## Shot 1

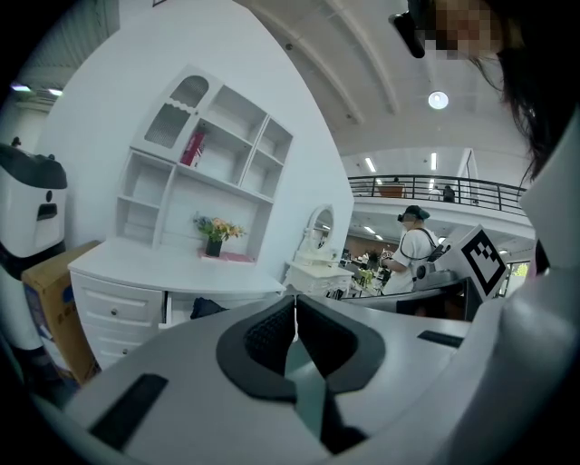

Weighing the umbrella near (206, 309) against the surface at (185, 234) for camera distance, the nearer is the umbrella near (206, 309).
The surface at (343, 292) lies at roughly 183 cm from the camera.
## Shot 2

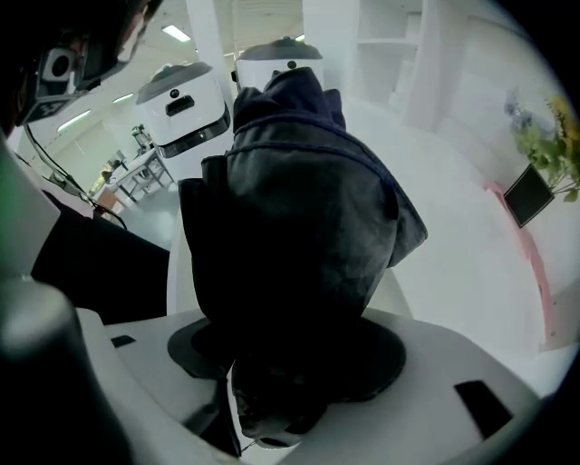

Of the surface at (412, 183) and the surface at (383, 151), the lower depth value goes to the surface at (412, 183).
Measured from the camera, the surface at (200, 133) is 56 cm away.
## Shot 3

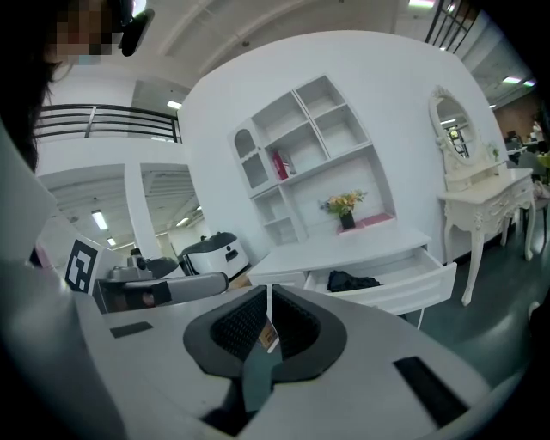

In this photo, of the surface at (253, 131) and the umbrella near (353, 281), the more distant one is the surface at (253, 131).
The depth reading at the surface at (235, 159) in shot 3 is 107 cm.
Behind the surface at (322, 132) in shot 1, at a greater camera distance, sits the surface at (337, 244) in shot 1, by 69 cm.
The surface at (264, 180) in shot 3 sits 101 cm from the camera.
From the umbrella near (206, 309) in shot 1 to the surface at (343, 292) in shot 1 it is 188 cm.
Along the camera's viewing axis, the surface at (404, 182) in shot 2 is 16 cm out.
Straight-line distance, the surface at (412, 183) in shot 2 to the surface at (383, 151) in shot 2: 9 cm.
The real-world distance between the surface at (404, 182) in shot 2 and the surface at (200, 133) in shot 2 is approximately 88 cm.
